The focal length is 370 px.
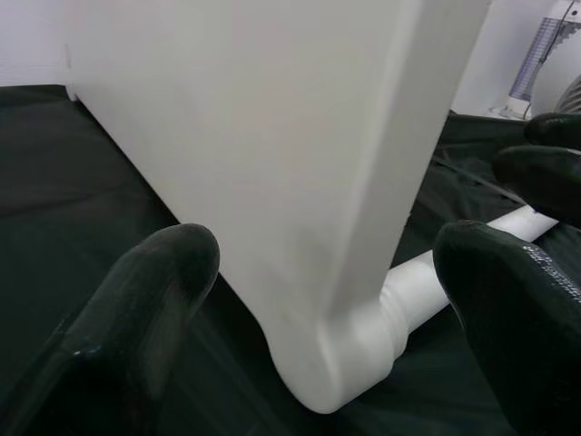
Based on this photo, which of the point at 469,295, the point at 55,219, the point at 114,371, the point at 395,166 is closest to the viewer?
the point at 114,371

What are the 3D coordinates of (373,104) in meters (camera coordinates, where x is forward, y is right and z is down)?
(0.119, 0.026, -0.036)

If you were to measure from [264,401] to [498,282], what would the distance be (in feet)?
0.558

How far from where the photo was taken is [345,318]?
6.87 inches

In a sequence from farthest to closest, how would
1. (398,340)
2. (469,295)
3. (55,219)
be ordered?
(55,219), (398,340), (469,295)

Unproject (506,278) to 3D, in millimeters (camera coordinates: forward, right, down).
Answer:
(72, 41, 12)

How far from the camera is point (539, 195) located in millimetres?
141

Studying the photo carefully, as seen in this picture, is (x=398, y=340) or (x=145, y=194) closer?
(x=398, y=340)

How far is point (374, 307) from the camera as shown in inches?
7.16

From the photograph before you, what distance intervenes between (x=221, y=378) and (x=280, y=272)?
81 millimetres

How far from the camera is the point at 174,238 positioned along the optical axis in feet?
0.279

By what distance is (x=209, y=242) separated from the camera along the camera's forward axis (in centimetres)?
9.5

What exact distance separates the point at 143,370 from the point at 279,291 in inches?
5.24

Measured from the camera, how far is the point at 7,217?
290mm

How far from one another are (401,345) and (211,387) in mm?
109

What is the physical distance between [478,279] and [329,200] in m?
0.073

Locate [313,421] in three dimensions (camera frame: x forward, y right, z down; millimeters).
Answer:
(200, 11, 111)

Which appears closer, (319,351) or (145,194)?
(319,351)

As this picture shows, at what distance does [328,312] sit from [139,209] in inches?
8.67

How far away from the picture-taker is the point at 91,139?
408mm

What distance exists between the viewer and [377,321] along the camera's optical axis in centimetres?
18.5

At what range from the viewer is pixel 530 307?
0.065m

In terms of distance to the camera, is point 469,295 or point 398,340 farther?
point 398,340
